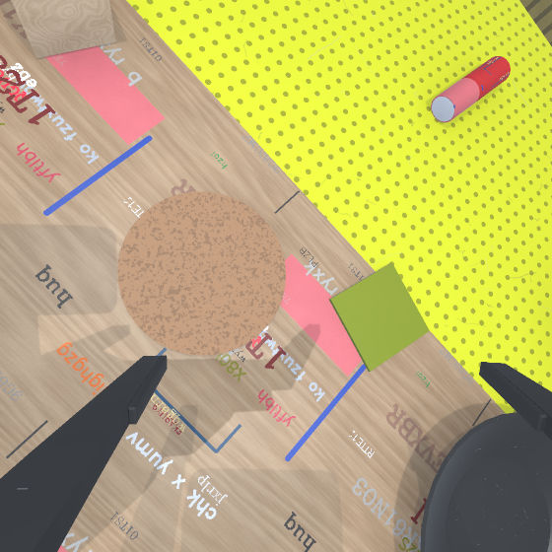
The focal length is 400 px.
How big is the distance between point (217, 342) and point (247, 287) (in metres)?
0.037

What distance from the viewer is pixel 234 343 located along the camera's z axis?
0.769 feet

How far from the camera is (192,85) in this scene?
25.8cm

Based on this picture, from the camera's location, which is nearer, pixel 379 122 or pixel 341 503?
pixel 341 503

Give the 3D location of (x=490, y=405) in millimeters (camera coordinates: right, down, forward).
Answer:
(149, 90, 279)

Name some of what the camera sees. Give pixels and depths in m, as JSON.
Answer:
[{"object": "plate", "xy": [492, 492], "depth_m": 0.264}, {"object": "coaster", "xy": [201, 273], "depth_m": 0.236}, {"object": "tile", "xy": [379, 316], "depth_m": 0.264}, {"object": "battery", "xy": [470, 89], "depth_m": 0.295}]

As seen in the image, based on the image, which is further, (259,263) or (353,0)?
(353,0)

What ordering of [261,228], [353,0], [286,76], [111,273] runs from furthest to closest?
[353,0] > [286,76] > [261,228] > [111,273]

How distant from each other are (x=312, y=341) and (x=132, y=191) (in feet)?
0.467

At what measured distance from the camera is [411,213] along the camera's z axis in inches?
11.34

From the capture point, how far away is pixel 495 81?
1.003 feet

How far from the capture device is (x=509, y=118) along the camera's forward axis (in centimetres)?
32.9

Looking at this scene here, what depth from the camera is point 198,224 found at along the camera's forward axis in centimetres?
24.0

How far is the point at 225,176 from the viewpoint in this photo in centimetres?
25.4

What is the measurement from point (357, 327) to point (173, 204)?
0.138m

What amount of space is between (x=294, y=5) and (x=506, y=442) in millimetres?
338

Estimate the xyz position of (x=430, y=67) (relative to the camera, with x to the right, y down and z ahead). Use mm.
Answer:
(121, -164, 315)

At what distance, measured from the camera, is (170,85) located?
25.4cm
